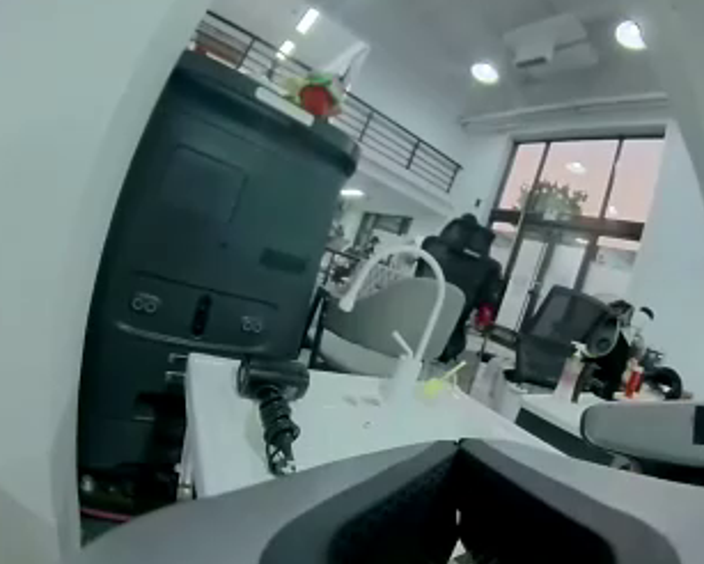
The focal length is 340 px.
Point to the hair dryer. x=267, y=402
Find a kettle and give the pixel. Not visible.
